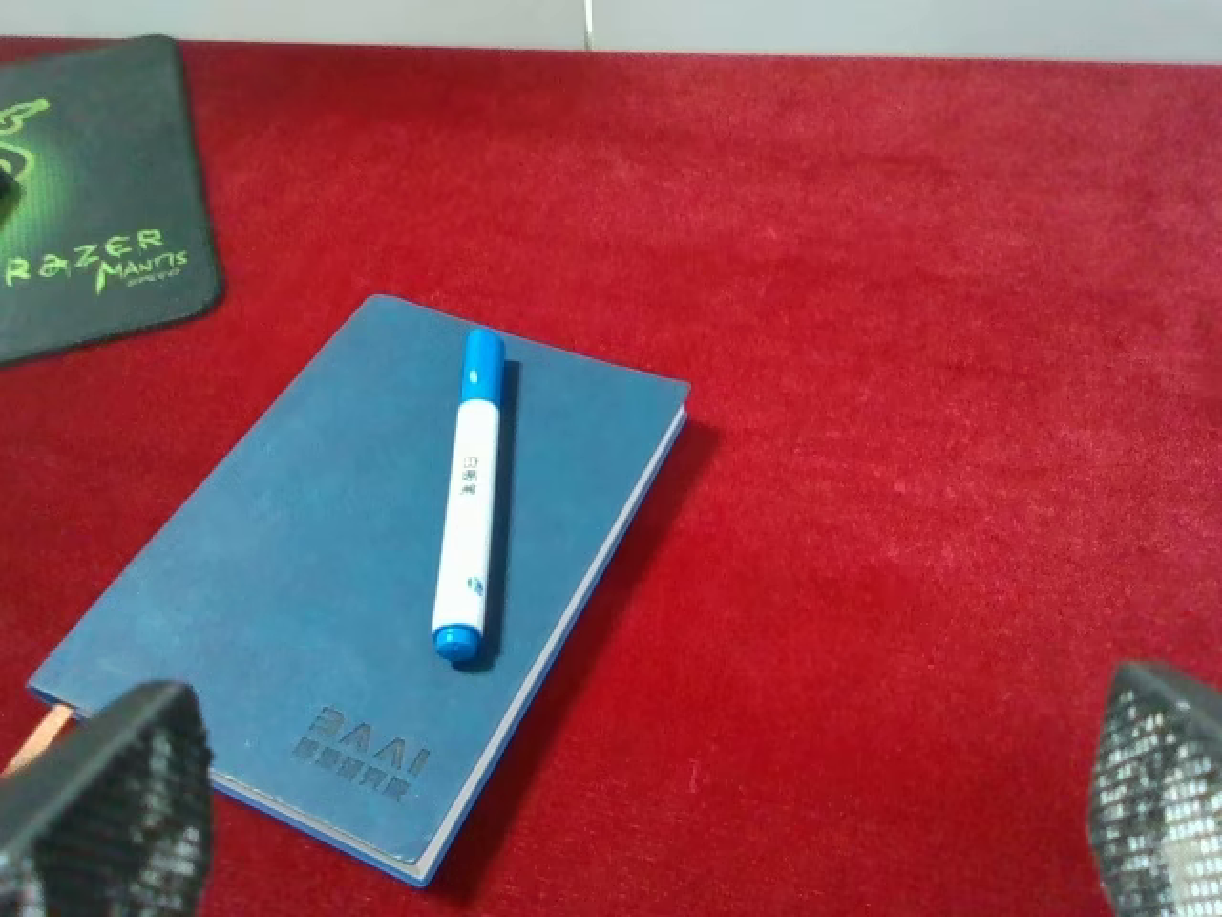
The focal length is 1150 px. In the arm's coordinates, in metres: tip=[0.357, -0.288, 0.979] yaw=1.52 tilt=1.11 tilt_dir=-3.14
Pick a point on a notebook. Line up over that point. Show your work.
Notebook: pixel (308, 575)
Where the gripper would land: below the picture
Offset right in the picture ~ -0.134 m
Offset up in the picture ~ 0.185 m
Picture right, in the arm's axes = (cos(yaw), sin(yaw)) = (cos(1.52), sin(1.52)) = (0.051, 0.999)
Picture up, in the arm's axes = (-sin(yaw), cos(yaw)) = (-0.999, 0.051)
Move = offset right * picture right + offset up * picture up = -0.134 * (0.051, 0.999) + 0.185 * (-0.999, 0.051) = (-0.192, -0.124) m
Goal = tip + move = (0.357, -0.288) + (-0.192, -0.124) = (0.165, -0.412) m
Distance to move = sqrt((-0.192)**2 + (-0.124)**2) = 0.229 m
Lined up to begin with (within 0.02 m)? 0.229 >= 0.02, so no
